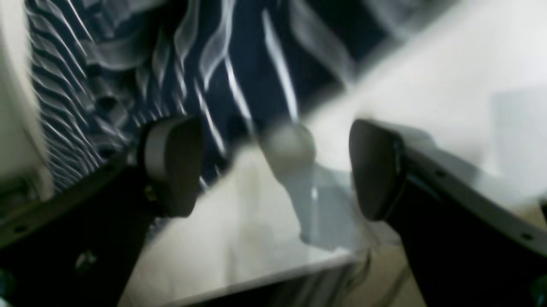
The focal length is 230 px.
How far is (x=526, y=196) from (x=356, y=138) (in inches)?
2.55

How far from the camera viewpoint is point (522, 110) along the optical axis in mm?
78

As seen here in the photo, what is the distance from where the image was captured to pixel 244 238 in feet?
0.612

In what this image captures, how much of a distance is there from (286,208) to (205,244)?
0.374 ft

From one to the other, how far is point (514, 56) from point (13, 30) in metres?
0.474

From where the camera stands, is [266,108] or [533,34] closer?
[533,34]

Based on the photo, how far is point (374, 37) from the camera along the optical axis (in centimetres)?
9.2

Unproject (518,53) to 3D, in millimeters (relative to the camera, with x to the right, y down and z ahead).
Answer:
(79, -32, 74)

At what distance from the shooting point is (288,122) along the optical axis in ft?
0.415

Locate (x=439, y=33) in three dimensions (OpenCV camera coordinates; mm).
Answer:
(59, -43, 82)

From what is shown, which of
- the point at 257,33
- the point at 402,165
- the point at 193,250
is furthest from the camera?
the point at 193,250

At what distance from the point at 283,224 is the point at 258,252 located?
44 mm

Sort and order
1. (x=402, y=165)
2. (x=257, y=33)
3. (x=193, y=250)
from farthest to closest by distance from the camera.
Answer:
(x=193, y=250), (x=257, y=33), (x=402, y=165)

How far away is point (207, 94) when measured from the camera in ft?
0.400

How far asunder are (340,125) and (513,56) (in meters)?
0.062

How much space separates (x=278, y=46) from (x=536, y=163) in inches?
4.20

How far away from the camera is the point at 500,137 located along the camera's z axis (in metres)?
0.084

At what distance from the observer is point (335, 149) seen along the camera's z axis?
0.119 metres

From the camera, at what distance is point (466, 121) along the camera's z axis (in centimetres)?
8.7

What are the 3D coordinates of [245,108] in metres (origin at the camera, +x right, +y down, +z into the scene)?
(-0.015, -0.024, 0.122)

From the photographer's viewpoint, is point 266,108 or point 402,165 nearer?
point 402,165

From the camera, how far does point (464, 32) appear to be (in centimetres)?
7.9

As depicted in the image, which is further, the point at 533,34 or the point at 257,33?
the point at 257,33
